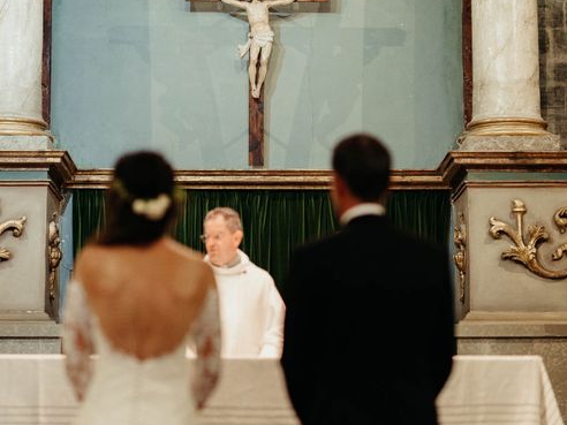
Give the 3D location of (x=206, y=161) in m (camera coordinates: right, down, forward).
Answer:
(-0.65, -0.43, 11.95)

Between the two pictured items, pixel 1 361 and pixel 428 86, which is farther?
pixel 428 86

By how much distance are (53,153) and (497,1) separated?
11.6 ft

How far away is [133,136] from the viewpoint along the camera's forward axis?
11.9 meters

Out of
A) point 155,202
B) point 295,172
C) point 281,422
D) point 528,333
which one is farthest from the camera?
point 295,172

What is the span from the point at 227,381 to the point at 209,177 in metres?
4.71

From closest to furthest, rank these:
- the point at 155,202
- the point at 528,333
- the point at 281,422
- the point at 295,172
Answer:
the point at 155,202 → the point at 281,422 → the point at 528,333 → the point at 295,172

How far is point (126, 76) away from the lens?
12.0m

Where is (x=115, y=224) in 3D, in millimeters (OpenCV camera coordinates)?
(-522, 36, 4391)

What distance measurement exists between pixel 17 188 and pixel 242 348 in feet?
8.96

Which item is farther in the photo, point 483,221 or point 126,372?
point 483,221

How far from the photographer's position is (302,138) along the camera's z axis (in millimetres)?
11980

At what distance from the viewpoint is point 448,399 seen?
22.9 feet

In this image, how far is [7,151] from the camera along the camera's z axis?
9.90 m

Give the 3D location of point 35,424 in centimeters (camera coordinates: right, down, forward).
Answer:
(-122, 104, 692)

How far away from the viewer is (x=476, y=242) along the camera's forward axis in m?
9.98

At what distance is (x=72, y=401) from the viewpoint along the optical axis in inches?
274

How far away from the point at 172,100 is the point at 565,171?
3.60 m

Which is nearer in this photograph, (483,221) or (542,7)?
(483,221)

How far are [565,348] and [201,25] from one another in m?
4.42

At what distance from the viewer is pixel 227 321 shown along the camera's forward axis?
26.7 ft

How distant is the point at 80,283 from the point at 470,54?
26.1ft

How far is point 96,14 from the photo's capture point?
12.1m
